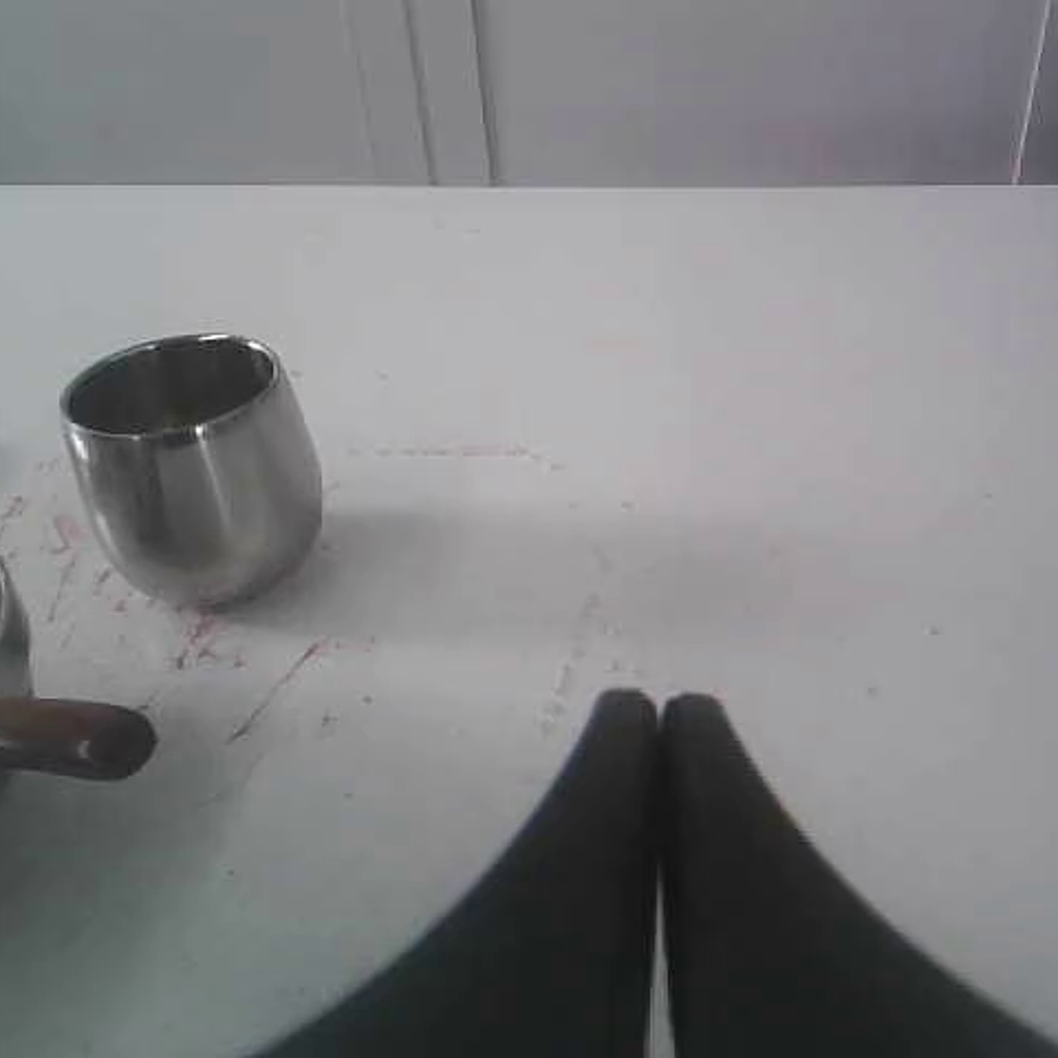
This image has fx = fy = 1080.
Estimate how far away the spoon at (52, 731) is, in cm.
22.5
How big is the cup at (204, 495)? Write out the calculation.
Actual size ≈ 9.7 cm
Opposite edges: (156, 342), (238, 600)
Size in the image = √((238 - 156)² + (600 - 342)²) = 271 px
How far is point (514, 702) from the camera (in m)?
0.357
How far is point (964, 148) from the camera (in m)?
1.151
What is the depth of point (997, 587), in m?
0.400
